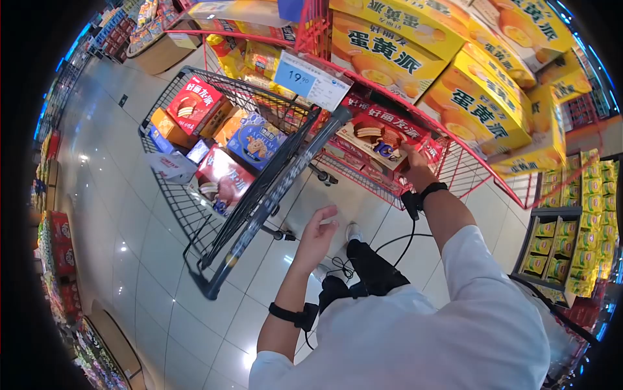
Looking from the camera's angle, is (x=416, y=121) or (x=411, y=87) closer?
(x=411, y=87)

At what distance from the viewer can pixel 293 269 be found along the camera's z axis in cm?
37.5

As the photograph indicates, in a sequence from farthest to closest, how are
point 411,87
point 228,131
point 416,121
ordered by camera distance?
point 228,131, point 416,121, point 411,87

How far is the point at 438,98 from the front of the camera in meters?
0.345

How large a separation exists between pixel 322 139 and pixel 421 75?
9.62 inches

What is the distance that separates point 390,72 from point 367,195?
96.2cm

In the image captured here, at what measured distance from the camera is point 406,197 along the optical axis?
458mm

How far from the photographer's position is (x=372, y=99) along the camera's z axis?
0.770 metres

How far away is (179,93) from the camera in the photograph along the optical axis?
611mm

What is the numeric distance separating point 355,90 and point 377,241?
92.0 cm

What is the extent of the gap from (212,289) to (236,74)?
3.049ft

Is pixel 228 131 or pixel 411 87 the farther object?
pixel 228 131

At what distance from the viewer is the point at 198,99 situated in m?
0.624

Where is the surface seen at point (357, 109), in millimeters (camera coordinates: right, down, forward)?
(117, -384, 768)

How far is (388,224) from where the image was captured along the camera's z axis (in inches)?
49.96

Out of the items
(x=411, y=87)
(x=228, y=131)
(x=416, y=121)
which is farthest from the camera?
(x=228, y=131)

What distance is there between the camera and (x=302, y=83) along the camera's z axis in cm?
33.6

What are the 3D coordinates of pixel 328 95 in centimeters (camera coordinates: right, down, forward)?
(-0.3, -20.3, 34.3)

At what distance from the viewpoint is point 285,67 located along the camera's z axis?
31.1 cm

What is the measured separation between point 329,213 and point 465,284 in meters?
0.328

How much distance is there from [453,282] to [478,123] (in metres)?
0.338

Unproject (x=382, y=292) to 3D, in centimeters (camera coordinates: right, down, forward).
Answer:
(15.9, 27.6, 54.6)
